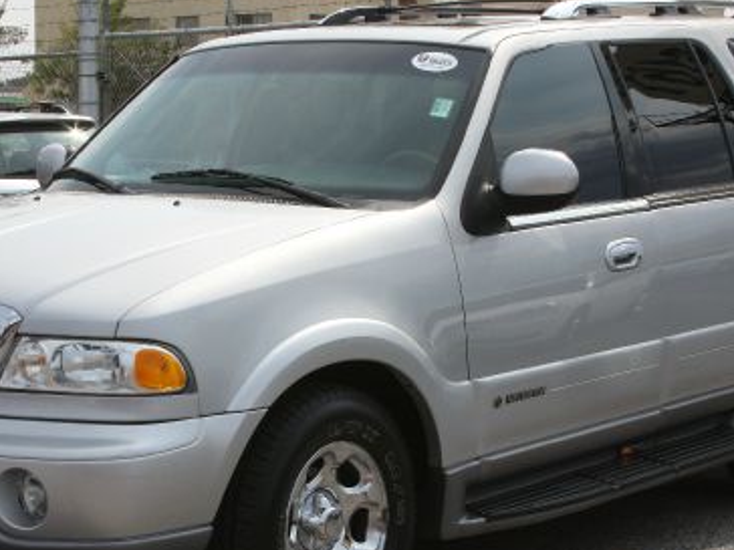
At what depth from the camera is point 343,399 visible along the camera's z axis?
5.30m

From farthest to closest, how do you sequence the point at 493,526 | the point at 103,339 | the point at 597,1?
the point at 597,1 → the point at 493,526 → the point at 103,339

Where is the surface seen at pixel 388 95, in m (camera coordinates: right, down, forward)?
(0.07, -0.59, 6.16)

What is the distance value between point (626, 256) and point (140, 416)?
215 cm

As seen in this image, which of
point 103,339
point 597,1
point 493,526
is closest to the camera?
point 103,339

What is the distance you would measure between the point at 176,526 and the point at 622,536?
2.60 meters

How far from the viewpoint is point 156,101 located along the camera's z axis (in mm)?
6738

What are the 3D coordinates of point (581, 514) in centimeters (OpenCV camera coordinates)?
(85, 95, 738)

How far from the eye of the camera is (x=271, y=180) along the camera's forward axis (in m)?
5.94

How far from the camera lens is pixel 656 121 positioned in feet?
22.3

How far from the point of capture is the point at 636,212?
6.48 m

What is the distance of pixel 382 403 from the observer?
560cm

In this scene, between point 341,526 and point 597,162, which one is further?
point 597,162

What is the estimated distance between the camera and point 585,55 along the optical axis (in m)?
6.60

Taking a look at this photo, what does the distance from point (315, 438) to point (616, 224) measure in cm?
166

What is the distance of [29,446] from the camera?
4802 millimetres

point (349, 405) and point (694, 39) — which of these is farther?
point (694, 39)

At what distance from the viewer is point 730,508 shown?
7.48 meters

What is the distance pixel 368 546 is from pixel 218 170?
140 centimetres

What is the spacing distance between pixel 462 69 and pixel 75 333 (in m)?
1.88

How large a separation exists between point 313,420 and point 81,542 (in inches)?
29.7

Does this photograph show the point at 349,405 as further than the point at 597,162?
No

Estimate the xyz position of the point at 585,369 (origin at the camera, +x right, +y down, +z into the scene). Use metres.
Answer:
(0.72, 0.31, 6.20)
